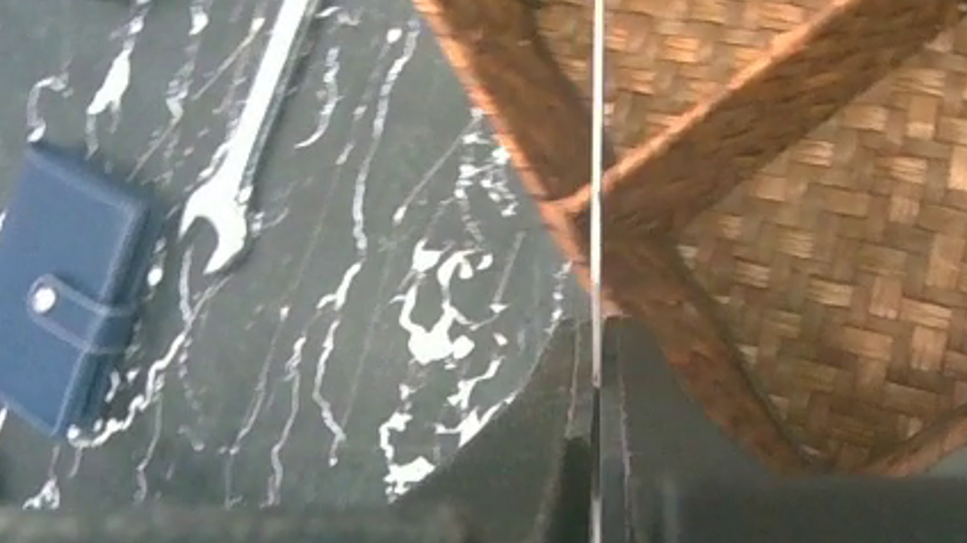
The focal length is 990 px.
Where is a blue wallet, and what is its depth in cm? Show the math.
Location: (53, 315)
Edges: (20, 414), (101, 174)
Size in the image = √((101 - 20)² + (414 - 174)²) = 253 px
True size ≈ 10.6 cm
Depth = focal length · true size / size in the image = 990 · 10.6 / 253 = 41.5 cm
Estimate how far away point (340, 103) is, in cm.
37.0
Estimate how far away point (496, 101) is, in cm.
25.4
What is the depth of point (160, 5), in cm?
40.9
